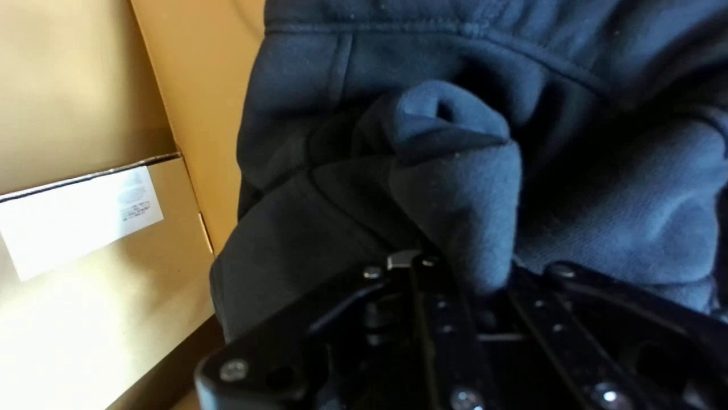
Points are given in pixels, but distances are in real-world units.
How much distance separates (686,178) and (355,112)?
14.4 cm

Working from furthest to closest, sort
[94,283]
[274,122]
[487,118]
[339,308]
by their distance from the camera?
[94,283], [274,122], [487,118], [339,308]

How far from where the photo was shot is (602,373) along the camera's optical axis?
0.243 ft

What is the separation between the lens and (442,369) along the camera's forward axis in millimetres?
75

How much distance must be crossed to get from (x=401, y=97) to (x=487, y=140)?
38 millimetres

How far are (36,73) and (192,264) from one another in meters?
0.204

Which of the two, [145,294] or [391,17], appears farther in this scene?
[145,294]

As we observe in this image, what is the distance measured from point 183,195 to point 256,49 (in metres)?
0.160

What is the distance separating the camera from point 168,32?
40.0cm

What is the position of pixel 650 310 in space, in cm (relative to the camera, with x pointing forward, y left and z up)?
(10.3, -7.0, -2.6)

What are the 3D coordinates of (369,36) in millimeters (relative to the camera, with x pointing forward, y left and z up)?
(197, -2, 80)

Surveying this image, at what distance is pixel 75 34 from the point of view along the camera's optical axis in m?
0.358

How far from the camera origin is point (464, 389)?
0.071 meters

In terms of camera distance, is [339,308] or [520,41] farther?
[520,41]

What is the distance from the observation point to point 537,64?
0.191m

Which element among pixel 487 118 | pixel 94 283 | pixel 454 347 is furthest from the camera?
pixel 94 283

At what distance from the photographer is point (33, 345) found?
0.919ft

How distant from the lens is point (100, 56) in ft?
1.238

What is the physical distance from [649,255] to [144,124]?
0.429 meters

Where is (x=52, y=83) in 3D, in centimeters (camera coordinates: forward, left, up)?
(33.4, 25.0, 9.8)

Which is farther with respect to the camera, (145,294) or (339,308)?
(145,294)

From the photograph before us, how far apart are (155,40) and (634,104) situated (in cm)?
40.9

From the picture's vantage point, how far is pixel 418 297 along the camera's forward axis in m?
0.103
